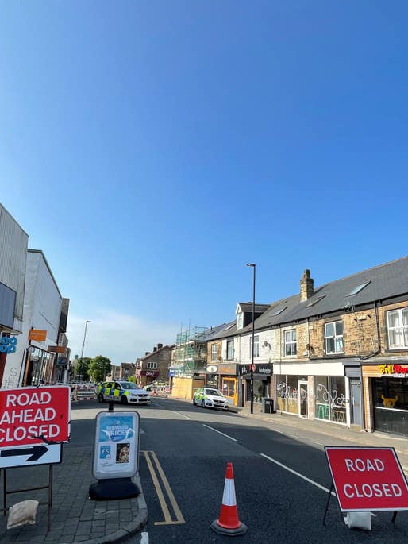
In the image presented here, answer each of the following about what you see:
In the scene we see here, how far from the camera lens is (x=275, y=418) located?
22.1 m

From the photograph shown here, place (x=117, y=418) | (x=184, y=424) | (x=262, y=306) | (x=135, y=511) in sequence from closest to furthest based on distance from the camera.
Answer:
(x=135, y=511) → (x=117, y=418) → (x=184, y=424) → (x=262, y=306)

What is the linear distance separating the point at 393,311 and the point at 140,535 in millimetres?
16630

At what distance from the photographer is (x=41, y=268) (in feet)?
67.4

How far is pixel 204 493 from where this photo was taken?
6292 mm

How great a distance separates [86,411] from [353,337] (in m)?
15.4

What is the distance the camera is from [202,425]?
1582cm

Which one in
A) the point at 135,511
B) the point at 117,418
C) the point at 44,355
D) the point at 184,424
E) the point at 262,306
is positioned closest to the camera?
the point at 135,511

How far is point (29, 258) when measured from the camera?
19.5m

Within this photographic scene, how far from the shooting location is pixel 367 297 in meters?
19.4

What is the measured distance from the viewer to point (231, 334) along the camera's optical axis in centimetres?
3596

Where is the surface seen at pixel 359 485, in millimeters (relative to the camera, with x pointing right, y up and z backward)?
(2371, -3279, -5398)

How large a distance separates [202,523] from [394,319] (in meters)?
15.7

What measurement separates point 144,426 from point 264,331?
55.0 ft

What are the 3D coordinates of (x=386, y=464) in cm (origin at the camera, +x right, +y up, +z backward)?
(296, -314, -576)

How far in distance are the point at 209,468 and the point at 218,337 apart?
31.3 metres

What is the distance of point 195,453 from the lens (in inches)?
377

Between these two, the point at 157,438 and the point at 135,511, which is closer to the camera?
the point at 135,511

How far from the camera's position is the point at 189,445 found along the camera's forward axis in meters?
10.7

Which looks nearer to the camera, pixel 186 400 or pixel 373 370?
pixel 373 370

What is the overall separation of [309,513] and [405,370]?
12.4 meters

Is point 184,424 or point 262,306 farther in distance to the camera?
point 262,306

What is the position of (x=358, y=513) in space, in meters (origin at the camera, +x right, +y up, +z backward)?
(2.35, -3.69, -5.35)
